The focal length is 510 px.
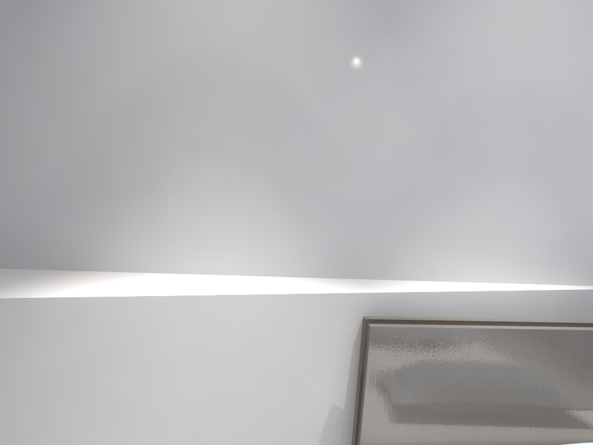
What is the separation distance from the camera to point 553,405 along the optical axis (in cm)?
167

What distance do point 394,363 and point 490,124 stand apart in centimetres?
83

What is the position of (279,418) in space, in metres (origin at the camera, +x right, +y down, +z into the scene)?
(-0.05, 0.62, 1.62)

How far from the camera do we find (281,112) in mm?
1589

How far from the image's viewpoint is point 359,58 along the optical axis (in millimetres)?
1589

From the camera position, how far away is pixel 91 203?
157 cm

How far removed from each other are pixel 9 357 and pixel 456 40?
5.24 ft

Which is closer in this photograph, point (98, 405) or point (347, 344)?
point (98, 405)

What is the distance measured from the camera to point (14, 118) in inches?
58.7

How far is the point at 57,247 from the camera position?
158 cm

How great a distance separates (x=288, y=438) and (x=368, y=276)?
1.91 feet

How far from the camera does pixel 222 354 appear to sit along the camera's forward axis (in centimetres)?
152

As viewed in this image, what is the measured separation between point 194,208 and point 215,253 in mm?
159

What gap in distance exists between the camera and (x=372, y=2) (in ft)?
5.12

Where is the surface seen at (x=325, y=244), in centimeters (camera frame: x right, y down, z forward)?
(10, 7, 170)

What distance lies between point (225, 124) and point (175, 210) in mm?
310

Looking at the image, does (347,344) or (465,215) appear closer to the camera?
(347,344)

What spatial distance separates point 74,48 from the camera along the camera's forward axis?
1.48 m

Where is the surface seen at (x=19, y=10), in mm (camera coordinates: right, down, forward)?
(-775, -592, 1435)

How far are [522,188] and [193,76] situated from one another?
3.75 feet
